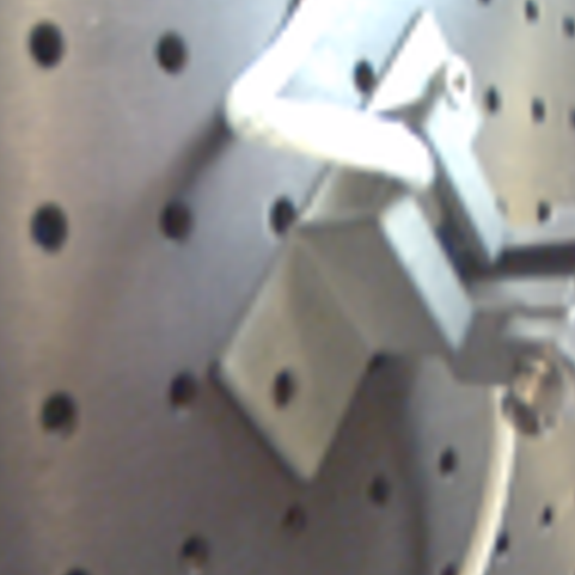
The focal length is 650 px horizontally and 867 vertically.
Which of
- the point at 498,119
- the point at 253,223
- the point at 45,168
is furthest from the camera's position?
the point at 498,119

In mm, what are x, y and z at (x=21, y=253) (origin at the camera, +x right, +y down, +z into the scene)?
(-45, -4, 104)

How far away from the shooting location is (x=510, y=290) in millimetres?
116

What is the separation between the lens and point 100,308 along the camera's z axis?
112 millimetres

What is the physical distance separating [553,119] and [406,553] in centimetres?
11.5

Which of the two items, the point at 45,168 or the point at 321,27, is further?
the point at 321,27

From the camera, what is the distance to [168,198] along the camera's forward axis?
0.392 feet

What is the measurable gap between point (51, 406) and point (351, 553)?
2.88 inches

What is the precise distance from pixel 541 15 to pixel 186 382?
0.479 feet

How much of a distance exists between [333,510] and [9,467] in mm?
72

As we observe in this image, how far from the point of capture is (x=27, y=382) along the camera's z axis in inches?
4.10

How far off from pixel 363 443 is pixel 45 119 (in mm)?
88

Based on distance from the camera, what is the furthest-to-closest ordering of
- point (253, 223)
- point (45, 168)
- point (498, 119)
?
point (498, 119) → point (253, 223) → point (45, 168)

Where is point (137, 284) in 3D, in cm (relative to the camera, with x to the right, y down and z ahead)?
(-2.7, 0.0, 11.6)

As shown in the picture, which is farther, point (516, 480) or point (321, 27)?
point (516, 480)

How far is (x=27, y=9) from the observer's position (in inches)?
4.07

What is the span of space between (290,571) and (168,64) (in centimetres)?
8.5

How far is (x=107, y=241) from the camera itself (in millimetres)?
113

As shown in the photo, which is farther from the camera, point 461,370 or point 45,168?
point 461,370

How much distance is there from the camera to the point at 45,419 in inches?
4.39

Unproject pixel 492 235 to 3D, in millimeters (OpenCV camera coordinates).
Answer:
(43, -8, 129)

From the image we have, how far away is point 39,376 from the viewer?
105 mm

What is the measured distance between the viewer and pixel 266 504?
5.18 inches
